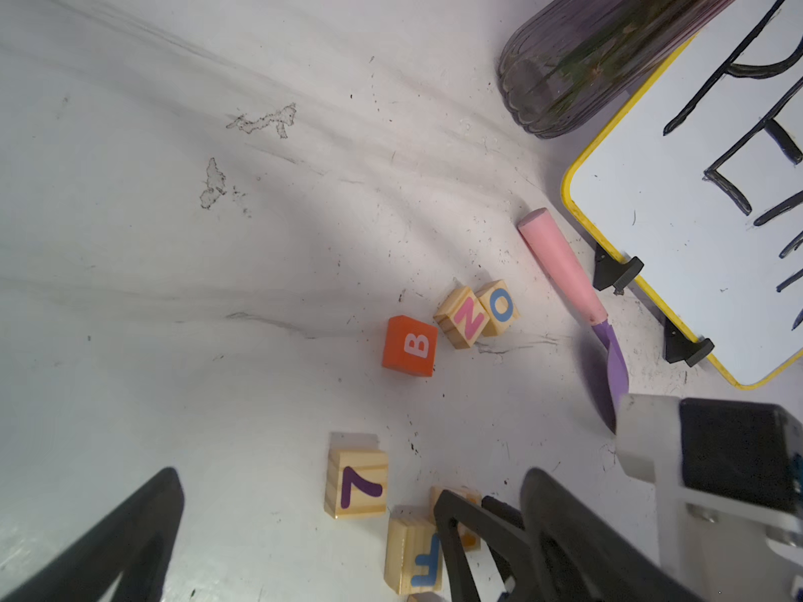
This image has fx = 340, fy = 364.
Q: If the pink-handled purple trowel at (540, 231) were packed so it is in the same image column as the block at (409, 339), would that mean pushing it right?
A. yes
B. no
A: B. no
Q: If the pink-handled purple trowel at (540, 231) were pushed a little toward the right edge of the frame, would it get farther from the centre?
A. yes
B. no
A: A. yes
